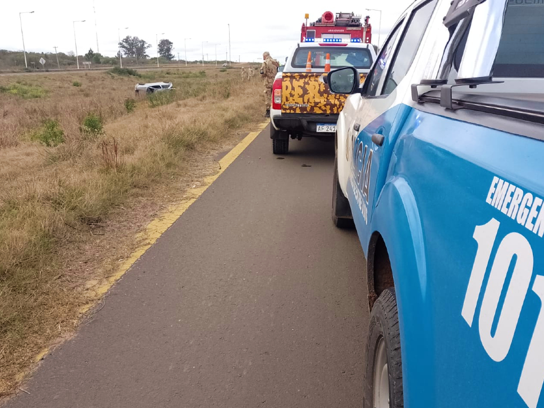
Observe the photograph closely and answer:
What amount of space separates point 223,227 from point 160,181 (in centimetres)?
192

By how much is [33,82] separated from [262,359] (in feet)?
154

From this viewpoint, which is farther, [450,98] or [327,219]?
[327,219]

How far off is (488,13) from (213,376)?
7.02 feet

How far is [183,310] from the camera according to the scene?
3.45 meters

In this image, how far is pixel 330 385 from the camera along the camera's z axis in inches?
107

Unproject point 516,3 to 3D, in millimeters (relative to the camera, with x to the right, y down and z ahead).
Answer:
(1186, -974, 2515)

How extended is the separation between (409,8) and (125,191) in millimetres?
3891

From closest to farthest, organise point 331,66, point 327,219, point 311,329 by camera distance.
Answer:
point 311,329 < point 327,219 < point 331,66

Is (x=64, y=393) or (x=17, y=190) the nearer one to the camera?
(x=64, y=393)

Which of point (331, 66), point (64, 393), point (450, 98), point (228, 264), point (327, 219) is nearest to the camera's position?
point (450, 98)

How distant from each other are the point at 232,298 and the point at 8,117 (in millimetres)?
17000

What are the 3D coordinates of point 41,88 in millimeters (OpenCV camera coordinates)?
(-16809, -8449, 38030)

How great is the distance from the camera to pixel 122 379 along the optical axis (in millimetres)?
2762

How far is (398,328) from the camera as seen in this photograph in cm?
177

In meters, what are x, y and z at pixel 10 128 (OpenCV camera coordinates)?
(-6.50, -1.87, 12.96)

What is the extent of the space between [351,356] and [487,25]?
6.36ft

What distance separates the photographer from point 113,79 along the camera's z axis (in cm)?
5293

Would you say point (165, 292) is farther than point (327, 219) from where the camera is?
No

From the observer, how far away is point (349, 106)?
426 centimetres

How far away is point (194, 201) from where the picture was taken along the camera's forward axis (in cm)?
591

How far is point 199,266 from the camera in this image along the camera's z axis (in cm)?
413

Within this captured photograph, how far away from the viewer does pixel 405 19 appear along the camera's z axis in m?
3.18
